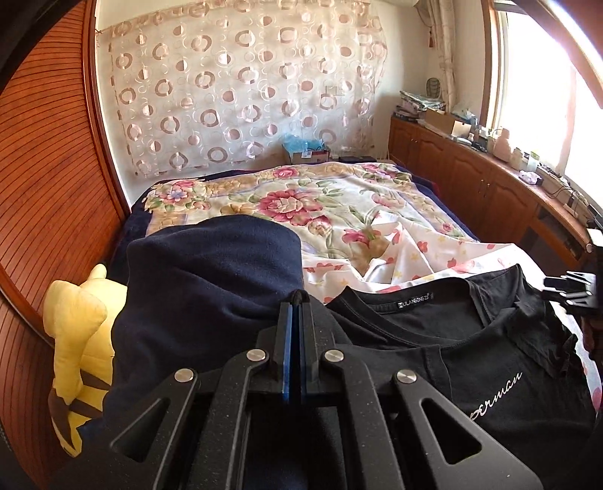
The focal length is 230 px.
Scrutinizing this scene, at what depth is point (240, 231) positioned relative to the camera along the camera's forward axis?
16.0 cm

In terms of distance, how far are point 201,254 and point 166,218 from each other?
823 millimetres

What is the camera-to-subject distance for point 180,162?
1.53 m

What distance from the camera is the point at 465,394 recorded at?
16.4cm

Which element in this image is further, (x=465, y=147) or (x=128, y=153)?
(x=128, y=153)

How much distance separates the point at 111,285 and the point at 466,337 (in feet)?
1.83

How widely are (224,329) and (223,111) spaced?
1.72m

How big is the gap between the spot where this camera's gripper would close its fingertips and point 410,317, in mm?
176

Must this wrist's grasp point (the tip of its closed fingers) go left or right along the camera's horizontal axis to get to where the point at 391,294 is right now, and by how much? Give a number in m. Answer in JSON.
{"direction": "right", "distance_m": 0.114}

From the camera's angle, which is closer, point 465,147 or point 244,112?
point 465,147

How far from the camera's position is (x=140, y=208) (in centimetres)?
83.6

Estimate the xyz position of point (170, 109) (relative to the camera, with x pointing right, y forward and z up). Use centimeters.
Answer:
(-88.8, 124.5, 103.1)

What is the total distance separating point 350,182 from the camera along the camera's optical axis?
106.4 cm

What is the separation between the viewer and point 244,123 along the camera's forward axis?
1.49 m

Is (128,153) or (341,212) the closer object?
(341,212)

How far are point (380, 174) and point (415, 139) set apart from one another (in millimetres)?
782

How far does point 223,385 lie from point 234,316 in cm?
6.0

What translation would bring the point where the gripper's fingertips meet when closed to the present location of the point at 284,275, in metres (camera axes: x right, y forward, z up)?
(-0.007, 0.014, 0.022)

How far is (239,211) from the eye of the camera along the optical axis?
0.88m

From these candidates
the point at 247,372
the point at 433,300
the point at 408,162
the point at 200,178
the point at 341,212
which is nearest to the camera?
the point at 247,372

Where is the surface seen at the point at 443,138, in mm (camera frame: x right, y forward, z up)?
(1033, 1244, 813)

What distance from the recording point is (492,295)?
9.73 inches

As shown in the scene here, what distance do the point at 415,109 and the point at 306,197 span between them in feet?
4.44

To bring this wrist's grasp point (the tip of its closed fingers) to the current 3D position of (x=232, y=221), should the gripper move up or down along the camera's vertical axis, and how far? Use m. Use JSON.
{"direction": "up", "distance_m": 0.059}

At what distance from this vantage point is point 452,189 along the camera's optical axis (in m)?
1.32

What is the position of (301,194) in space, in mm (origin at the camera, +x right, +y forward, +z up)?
(22, 976, 256)

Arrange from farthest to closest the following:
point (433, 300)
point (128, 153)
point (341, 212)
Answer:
point (128, 153) > point (341, 212) > point (433, 300)
